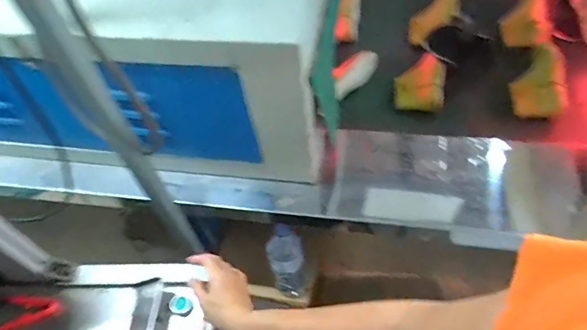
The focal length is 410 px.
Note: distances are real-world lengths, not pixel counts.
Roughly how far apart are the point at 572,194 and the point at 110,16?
977 mm

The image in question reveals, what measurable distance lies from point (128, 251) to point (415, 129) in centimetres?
117.4

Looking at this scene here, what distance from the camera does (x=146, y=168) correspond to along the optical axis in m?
0.717

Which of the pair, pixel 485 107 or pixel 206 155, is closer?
pixel 206 155

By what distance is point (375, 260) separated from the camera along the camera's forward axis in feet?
4.855

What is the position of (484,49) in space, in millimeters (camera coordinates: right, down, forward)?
(462, -279, 993)

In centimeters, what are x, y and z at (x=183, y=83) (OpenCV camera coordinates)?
(-18.4, -13.6, 68.8)

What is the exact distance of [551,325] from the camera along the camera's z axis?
0.753ft

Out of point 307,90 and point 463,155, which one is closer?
point 307,90

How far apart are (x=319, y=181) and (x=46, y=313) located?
0.521m

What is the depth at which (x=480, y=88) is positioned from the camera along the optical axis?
997 mm

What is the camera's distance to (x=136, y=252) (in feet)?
5.269

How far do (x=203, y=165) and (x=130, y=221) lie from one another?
83.3cm

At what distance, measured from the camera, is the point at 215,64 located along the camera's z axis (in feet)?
2.109

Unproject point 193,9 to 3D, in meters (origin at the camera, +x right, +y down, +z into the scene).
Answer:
(-0.147, -0.228, 0.602)

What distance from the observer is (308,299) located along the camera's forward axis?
1.218 meters

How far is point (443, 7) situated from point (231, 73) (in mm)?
815

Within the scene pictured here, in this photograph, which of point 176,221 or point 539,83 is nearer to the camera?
point 176,221

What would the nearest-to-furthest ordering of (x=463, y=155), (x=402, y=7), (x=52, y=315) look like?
(x=52, y=315), (x=402, y=7), (x=463, y=155)

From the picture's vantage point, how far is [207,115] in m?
0.751

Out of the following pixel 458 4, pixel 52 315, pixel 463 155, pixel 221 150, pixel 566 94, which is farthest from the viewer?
pixel 463 155

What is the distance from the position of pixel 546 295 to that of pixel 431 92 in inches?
32.72

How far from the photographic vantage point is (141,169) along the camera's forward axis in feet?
2.329
